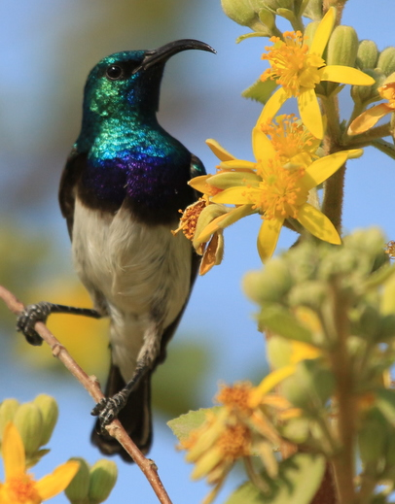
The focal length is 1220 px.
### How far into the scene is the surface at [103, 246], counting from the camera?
Approximately 284 mm

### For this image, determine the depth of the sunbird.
Approximately 279 mm

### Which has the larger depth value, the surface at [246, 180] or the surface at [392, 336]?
The surface at [246, 180]

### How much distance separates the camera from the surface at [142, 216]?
Approximately 278 mm

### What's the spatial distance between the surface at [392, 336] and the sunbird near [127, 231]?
Approximately 144 mm

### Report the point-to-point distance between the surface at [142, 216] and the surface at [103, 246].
Approximately 13 mm

